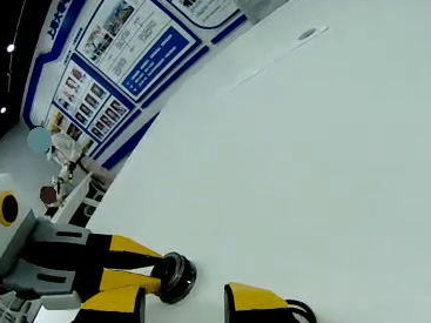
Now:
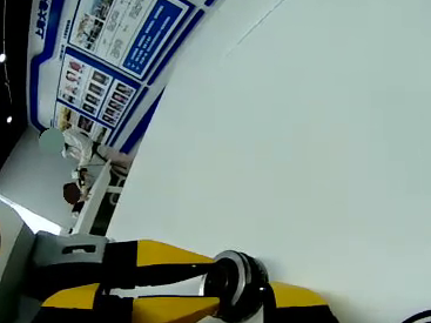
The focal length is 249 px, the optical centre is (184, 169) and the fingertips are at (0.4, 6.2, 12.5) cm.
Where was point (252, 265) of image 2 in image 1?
[186, 265]
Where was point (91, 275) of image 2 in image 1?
[75, 252]
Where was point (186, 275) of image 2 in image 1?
[141, 262]
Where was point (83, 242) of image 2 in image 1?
[72, 230]
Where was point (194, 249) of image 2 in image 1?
[150, 247]
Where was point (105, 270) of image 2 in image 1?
[86, 250]
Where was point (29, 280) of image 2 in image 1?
[28, 248]
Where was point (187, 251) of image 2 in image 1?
[145, 248]
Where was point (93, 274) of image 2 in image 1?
[77, 251]
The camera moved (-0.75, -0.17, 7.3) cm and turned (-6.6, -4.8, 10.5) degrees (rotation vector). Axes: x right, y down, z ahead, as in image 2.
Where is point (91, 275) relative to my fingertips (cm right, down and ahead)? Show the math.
Match in image 1: (75, 252)
Lens distortion: significant, but it mostly cancels in the depth
Without the rotation = (75, 252) rotated by (6.6, 4.8, -10.5) degrees = (115, 235)
Shift in y = 235 − 275 = -40 px
Pixels from centre = 235 − 169 = 66 px
Depth = (focal length × move down − pixels from centre × move ahead) ÷ shift = (249 × (-0.17) − 66 × 7.3) ÷ (-40) = (-42.33 − 481.8) ÷ (-40) = -524.13 ÷ (-40) = 13.1 cm
Right of the camera ≈ -5.5 cm
Down from the camera ≈ 6.3 cm
From the fingertips = (right, down, depth) − fingertips = (-5.5, 6.3, 13.1) − (0.4, 6.2, 12.5) = (-5.9, 0.1, 0.6) cm
Would the fingertips close on that exact spot? no
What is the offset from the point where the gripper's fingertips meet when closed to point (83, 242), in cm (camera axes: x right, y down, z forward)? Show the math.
Match in image 1: (72, 230)
Lens distortion: too large to triangulate
Depth ≈ 15.4 cm
Right of the camera ≈ -6.8 cm
Down from the camera ≈ 4.9 cm
From the fingertips = (right, down, depth) − fingertips = (-6.8, 4.9, 15.4) − (0.4, 6.2, 12.5) = (-7.2, -1.3, 2.9) cm
Would the fingertips close on that exact spot? no
